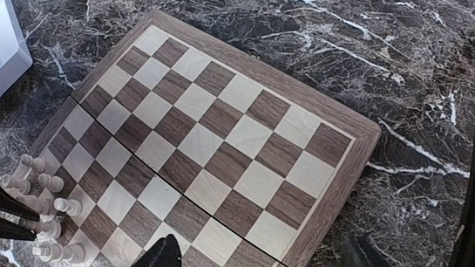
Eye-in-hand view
Q: Figure out the distance from the fingertips to the white tray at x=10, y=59.
A: The gap from the gripper tips to the white tray is around 0.421m.
Q: Compute the depth of the pawn at x=53, y=184 in camera coordinates.
A: Judging by eye, the pawn at x=53, y=184 is 0.228m from the camera.
Q: Whether the pawn at x=53, y=184 is to the gripper's right. Reply YES or NO.
A: NO.
